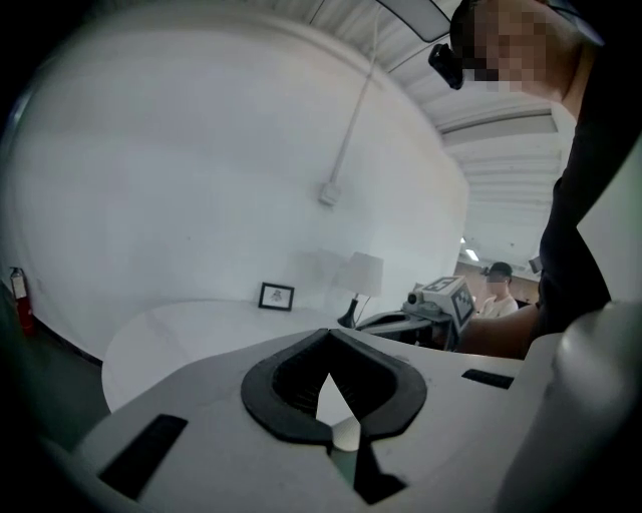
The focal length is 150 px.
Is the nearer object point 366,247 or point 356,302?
point 356,302

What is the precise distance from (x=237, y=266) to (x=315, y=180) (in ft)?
1.687

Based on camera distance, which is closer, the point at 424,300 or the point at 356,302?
the point at 424,300

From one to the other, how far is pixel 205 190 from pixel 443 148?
197.1 centimetres

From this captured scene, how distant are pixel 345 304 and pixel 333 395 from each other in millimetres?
585

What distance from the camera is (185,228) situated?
18.29 inches

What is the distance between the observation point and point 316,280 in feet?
2.486

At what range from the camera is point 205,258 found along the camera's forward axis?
0.518 meters

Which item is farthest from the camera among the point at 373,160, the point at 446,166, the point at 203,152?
the point at 446,166

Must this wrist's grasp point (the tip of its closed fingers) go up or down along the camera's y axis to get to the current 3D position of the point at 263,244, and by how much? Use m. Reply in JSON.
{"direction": "up", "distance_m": 0.098}

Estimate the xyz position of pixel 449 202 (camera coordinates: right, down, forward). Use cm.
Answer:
(131.9, -55.7, 128.3)

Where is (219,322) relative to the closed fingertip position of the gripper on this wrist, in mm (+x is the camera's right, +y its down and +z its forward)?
(-359, 169, 312)

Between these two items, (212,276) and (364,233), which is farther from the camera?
(364,233)

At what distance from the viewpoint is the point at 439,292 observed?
191 millimetres

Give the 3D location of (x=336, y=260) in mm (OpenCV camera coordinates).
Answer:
(63, 23, 788)

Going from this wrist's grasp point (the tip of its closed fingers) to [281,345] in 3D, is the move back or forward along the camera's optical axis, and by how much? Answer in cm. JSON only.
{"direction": "back", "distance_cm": 3.1}

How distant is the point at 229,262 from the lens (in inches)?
22.23

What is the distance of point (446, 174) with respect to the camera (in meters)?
1.195

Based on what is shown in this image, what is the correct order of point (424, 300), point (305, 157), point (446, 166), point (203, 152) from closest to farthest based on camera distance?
1. point (424, 300)
2. point (203, 152)
3. point (305, 157)
4. point (446, 166)

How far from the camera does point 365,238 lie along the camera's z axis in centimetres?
84.9

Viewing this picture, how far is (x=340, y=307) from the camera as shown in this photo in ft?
2.811

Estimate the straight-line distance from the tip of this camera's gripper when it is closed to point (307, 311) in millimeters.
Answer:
678

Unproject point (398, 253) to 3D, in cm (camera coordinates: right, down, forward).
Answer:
(52.1, -1.1, 100.4)

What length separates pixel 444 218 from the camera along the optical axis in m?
1.264

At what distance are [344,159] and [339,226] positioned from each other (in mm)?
355

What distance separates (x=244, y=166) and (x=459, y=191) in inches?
86.46

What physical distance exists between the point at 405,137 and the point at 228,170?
3.842ft
